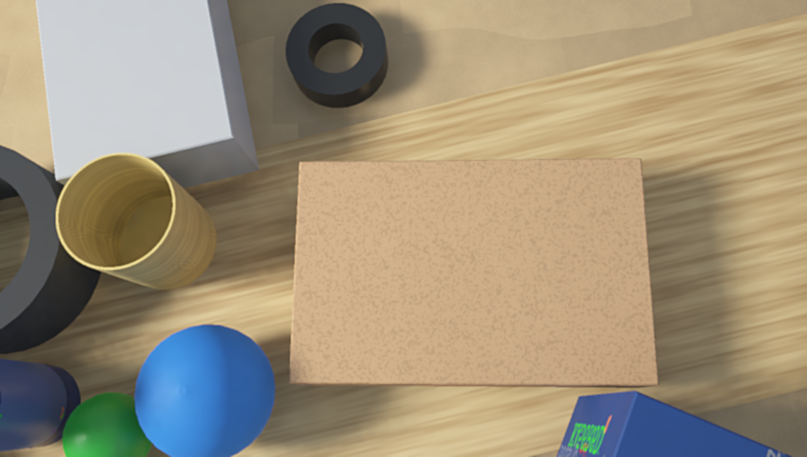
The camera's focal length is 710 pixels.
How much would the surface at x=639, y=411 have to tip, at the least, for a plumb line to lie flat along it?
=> 90 degrees.
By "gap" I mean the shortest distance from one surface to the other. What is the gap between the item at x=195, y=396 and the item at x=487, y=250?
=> 9 mm.
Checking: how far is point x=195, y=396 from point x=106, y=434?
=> 59 mm.
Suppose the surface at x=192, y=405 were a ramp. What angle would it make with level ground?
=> 12 degrees.
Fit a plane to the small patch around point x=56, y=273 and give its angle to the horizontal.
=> 90 degrees.
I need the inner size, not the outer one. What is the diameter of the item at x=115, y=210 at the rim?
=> 56 mm.
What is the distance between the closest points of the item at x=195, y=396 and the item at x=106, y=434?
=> 4 mm.
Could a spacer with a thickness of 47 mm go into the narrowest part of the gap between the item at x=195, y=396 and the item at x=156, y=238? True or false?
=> False.
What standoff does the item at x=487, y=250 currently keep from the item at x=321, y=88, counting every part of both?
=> 48 mm.
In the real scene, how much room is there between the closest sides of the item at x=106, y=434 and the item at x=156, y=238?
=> 57 mm.
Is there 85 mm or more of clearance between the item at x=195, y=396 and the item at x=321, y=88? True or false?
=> True.
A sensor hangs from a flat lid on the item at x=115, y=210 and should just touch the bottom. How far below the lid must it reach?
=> 64 mm.
